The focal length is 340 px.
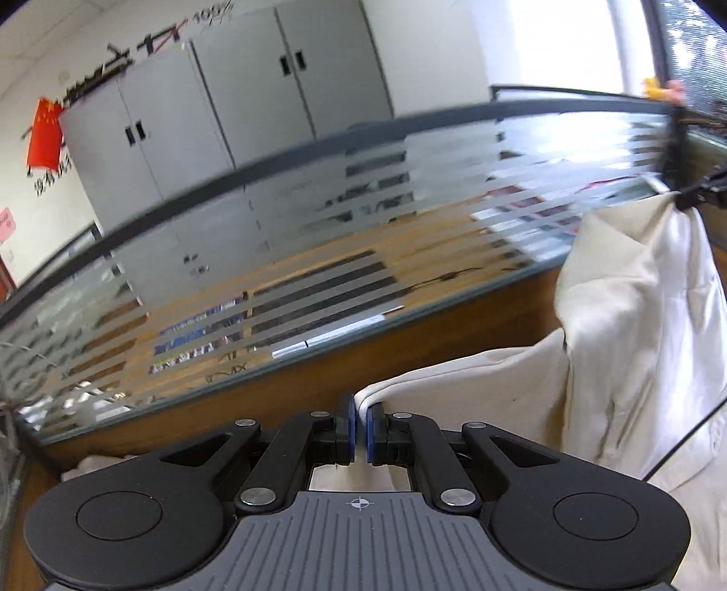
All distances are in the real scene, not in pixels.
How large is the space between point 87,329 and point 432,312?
0.40 metres

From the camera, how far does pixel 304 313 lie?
0.35 metres

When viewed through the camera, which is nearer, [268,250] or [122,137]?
[268,250]

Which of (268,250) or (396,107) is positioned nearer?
(268,250)

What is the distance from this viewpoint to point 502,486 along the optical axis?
0.06m

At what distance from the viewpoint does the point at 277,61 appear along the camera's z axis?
132.7cm

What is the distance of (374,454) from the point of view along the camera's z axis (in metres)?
0.09

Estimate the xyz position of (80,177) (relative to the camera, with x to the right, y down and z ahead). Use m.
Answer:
(-1.644, -0.815, 1.381)

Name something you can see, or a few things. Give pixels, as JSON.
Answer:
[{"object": "cream-white garment", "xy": [635, 318]}]

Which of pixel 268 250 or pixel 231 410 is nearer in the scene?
pixel 268 250

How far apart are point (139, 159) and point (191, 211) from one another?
5.773 ft

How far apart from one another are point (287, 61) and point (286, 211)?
5.271 feet

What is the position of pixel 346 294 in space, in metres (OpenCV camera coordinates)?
(-0.014, -0.022, 0.350)

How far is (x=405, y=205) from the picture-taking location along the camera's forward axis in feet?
1.02

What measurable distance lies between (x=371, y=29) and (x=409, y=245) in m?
1.68

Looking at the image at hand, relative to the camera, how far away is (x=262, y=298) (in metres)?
0.33

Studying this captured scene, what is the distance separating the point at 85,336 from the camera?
0.973ft

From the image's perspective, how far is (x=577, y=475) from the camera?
0.06 m
